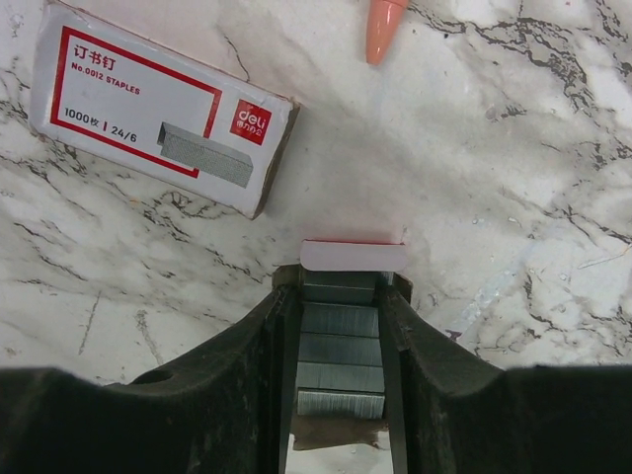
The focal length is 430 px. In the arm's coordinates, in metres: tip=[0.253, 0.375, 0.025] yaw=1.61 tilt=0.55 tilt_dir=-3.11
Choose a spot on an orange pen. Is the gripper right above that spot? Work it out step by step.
Orange pen: at (375, 41)
Where the gripper would land: (338, 293)
Gap right in the image ≈ 0.013 m
Gap up in the image ≈ 0.080 m
Image right, in the arm's axes = (cos(yaw), sin(yaw)) = (cos(1.61), sin(1.61)) = (-0.039, 0.999)
Image up, in the arm's axes = (-sin(yaw), cos(yaw)) = (-0.999, -0.039)
Move = gap right × image right + gap up × image up = 0.013 × (-0.039, 0.999) + 0.080 × (-0.999, -0.039) = (-0.080, 0.010) m
Goal = tip + move = (0.253, 0.375) + (-0.080, 0.010) = (0.173, 0.385) m
Distance to move = √((-0.080)² + 0.010²) = 0.081 m
Lined up (within 0.02 m)? 0.081 ≥ 0.02, so no
